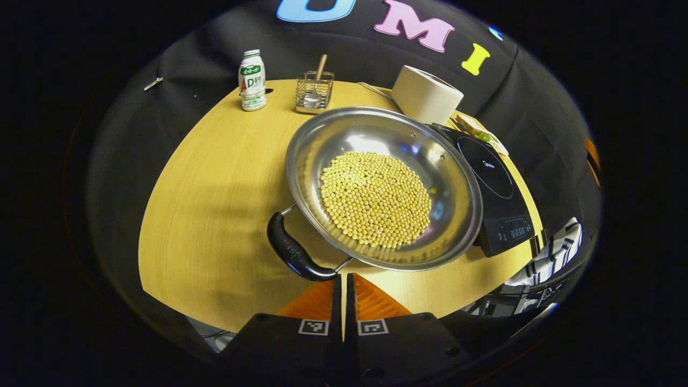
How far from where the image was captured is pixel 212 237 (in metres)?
0.174

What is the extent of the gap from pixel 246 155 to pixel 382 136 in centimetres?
24.5

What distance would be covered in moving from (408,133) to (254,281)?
0.353 m

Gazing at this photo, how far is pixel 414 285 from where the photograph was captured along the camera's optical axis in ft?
0.628

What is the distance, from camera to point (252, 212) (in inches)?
8.12

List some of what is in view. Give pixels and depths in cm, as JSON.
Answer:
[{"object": "pot", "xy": [383, 185], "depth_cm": 25.7}, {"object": "desk", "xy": [215, 177], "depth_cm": 22.0}]

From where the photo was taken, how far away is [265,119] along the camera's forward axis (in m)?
0.319

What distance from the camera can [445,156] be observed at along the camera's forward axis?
0.263 meters

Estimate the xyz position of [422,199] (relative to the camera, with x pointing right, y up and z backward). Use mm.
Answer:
(124, -4, -256)

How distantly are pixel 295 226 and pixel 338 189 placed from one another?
82 millimetres

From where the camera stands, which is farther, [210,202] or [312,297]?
[210,202]

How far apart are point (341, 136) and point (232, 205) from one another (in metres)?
0.208

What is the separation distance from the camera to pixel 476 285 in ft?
0.645

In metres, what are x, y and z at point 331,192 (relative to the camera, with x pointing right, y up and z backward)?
(-0.018, 0.007, -0.233)

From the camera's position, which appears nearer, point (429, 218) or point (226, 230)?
point (226, 230)

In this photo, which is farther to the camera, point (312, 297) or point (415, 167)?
point (415, 167)

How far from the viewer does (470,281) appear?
0.200 metres

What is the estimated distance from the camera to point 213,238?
0.567 feet
